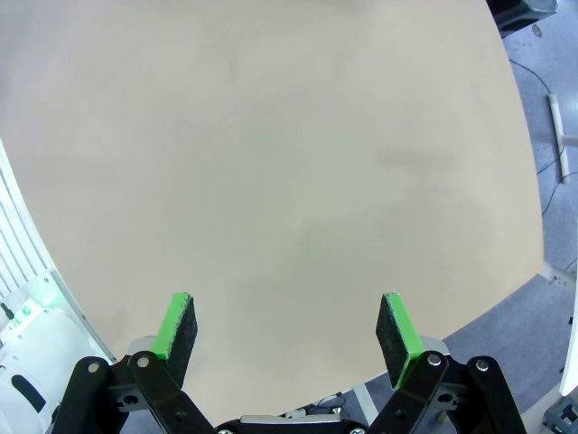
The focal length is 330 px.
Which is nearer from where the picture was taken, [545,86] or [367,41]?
[367,41]

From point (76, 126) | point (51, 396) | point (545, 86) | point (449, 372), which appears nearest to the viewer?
point (449, 372)

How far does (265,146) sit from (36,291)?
0.464m

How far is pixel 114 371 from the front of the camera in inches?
3.33

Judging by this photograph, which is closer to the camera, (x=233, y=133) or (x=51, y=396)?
(x=233, y=133)

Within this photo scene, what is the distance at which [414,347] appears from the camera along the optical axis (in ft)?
0.312

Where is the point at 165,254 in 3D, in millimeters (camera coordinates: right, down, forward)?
(-127, 31, 313)

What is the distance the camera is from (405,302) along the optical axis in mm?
368

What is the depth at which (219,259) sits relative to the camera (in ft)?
1.057

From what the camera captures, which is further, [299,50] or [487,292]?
[487,292]

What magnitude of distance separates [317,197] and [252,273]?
0.334ft

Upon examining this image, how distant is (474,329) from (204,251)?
66.67 inches

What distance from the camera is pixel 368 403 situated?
4.465 feet

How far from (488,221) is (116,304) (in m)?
0.453

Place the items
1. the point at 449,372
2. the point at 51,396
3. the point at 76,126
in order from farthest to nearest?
the point at 51,396 → the point at 76,126 → the point at 449,372

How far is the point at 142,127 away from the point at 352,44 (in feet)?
0.728

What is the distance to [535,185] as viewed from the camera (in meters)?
0.360

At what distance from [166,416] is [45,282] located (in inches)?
20.44

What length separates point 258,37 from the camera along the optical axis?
0.275 m

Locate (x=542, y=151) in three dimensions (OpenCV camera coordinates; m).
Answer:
(1.323, -0.381, 1.323)

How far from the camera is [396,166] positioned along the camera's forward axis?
32.5cm

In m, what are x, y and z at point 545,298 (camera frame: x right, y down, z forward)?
(1.612, 0.473, 1.572)

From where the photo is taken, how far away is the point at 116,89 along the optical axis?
267 mm
